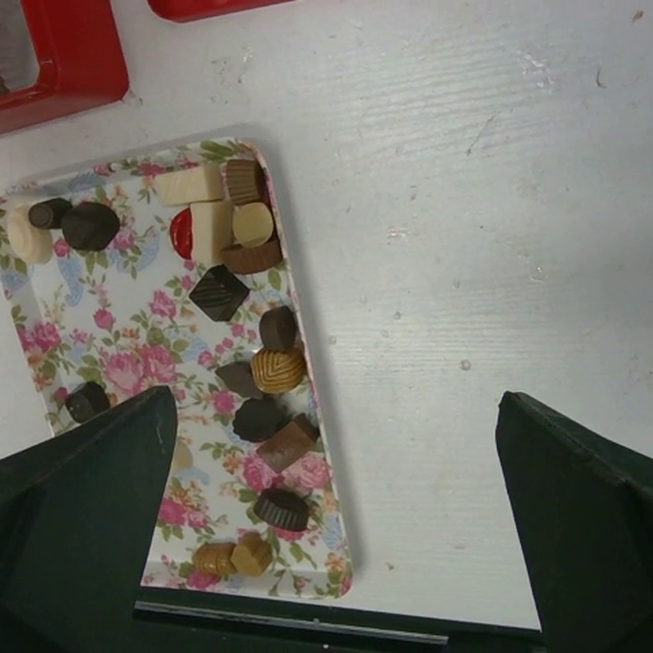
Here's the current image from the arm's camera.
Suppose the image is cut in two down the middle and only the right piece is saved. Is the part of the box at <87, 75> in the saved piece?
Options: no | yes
no
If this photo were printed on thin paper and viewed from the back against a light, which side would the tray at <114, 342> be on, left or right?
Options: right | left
right
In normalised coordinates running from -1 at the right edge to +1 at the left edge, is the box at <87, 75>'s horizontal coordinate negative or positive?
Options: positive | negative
positive
